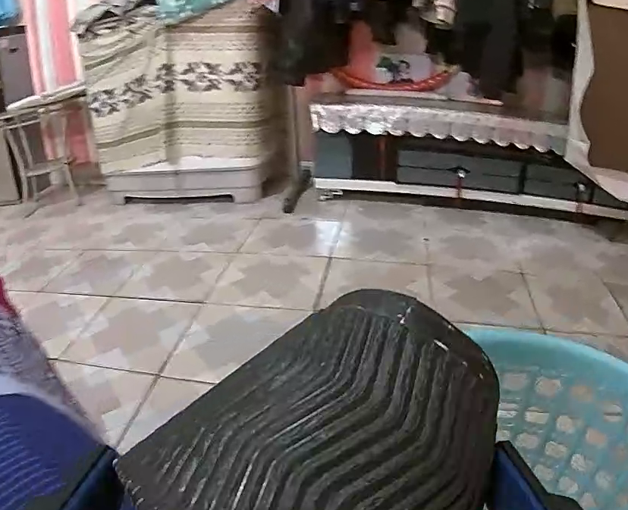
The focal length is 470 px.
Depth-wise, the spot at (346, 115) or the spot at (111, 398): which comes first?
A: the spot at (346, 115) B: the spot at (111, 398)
B
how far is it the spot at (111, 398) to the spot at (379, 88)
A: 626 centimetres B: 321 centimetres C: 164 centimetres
C
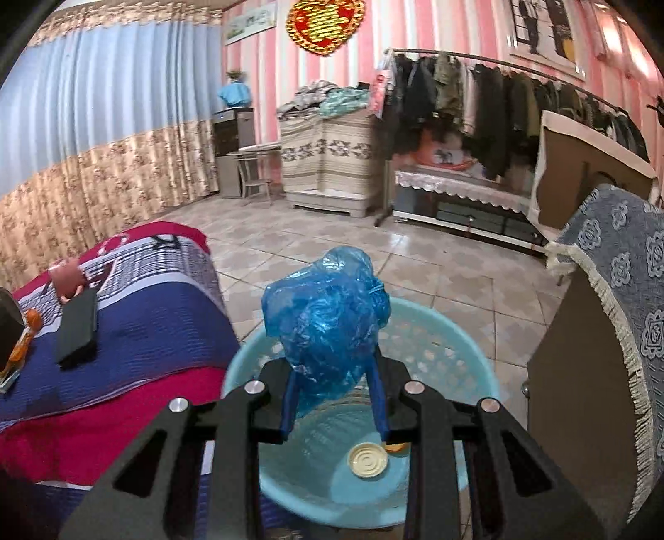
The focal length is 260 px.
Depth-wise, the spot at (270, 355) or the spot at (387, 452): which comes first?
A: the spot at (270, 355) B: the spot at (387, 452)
A
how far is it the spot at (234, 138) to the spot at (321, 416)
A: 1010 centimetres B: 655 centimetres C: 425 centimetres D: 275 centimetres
D
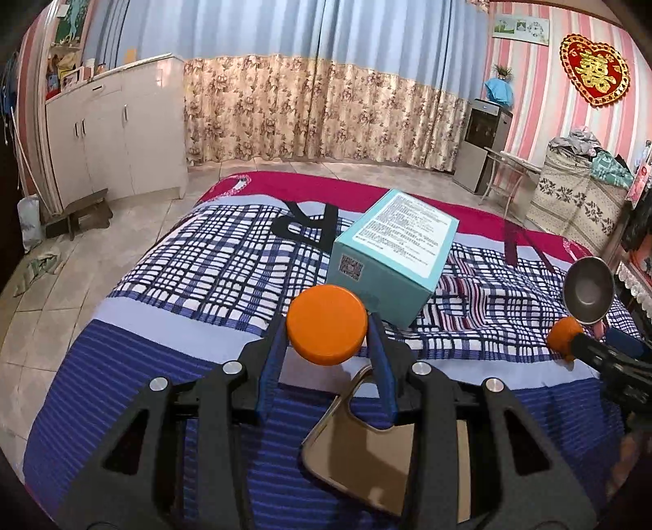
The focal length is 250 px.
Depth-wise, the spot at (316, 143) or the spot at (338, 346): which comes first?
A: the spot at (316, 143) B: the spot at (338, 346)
B
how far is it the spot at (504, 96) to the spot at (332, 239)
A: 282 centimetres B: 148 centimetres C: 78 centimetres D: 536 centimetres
A
